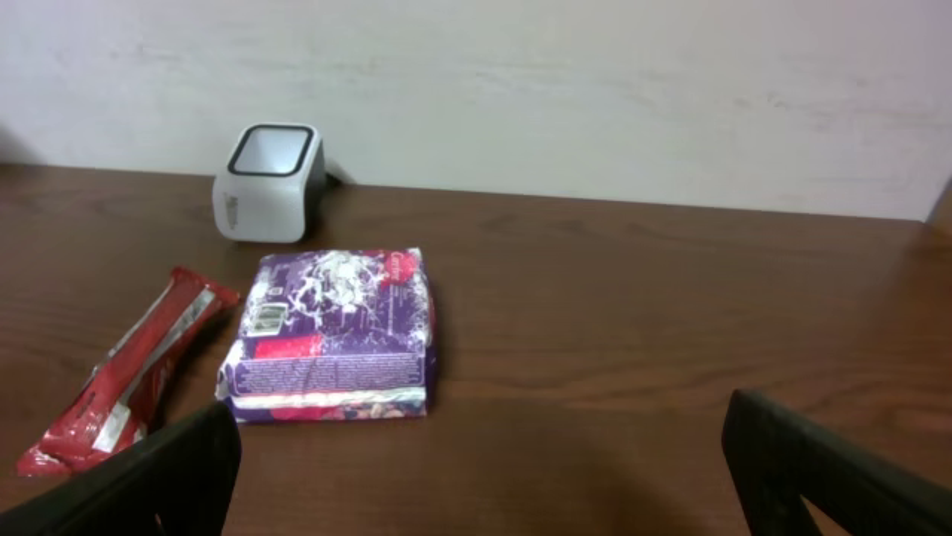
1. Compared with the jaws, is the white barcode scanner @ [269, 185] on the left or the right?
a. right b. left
b
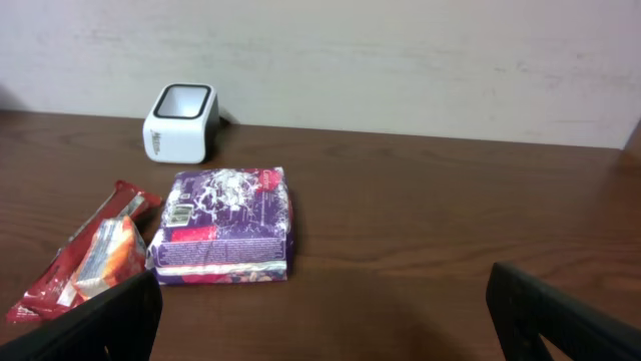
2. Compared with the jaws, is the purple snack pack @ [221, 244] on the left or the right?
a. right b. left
b
